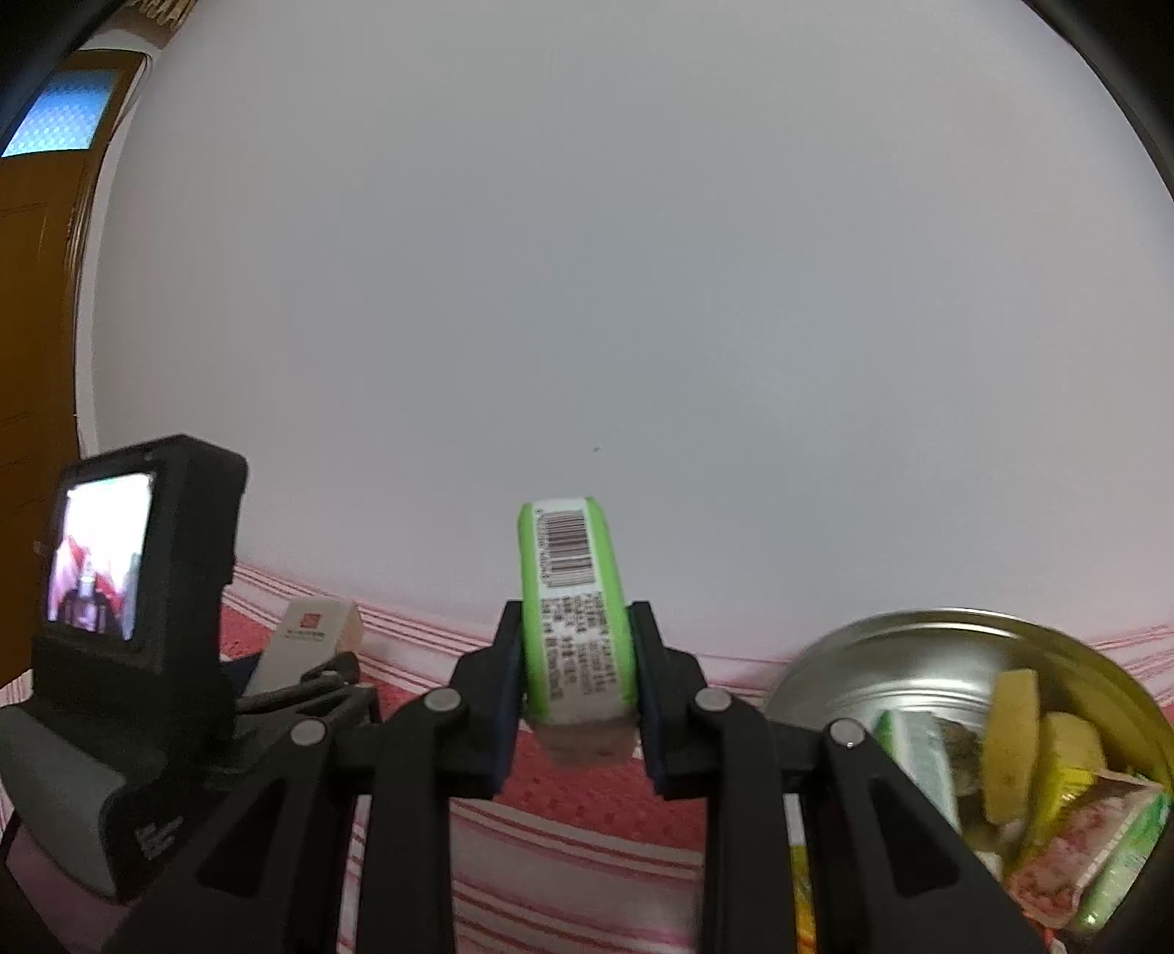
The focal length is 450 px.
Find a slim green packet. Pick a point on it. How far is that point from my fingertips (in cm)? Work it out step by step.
Where the fingertips would meet: pixel (582, 620), depth: about 12.9 cm
Slim green packet: pixel (573, 573), depth: about 11.3 cm
Ahead = object depth - fingertip depth = 11.3 - 12.9 = -1.6 cm
Right of the fingertips: about -0.2 cm
Down from the fingertips: about -1.7 cm
Distance = sqrt(ahead^2 + right^2 + down^2) = sqrt((-1.6)^2 + (-0.2)^2 + (-1.7)^2) = 2.3 cm
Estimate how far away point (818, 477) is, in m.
0.294
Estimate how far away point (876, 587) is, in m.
0.296
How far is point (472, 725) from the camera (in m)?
0.073
